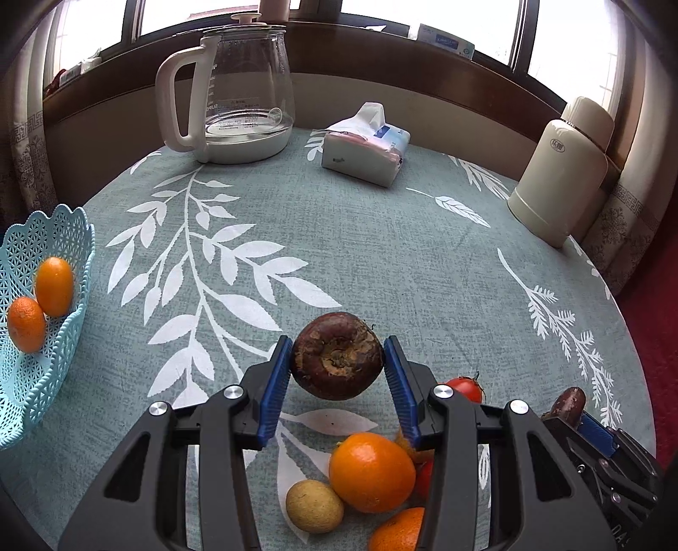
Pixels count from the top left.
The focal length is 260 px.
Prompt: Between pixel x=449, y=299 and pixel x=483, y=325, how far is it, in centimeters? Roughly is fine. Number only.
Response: 4

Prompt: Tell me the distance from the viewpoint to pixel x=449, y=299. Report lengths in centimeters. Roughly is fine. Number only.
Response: 19

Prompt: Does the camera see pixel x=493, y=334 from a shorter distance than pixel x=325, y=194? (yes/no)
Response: yes

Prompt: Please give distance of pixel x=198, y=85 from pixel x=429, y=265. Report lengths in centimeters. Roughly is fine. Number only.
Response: 32

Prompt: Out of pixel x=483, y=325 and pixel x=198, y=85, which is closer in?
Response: pixel x=483, y=325

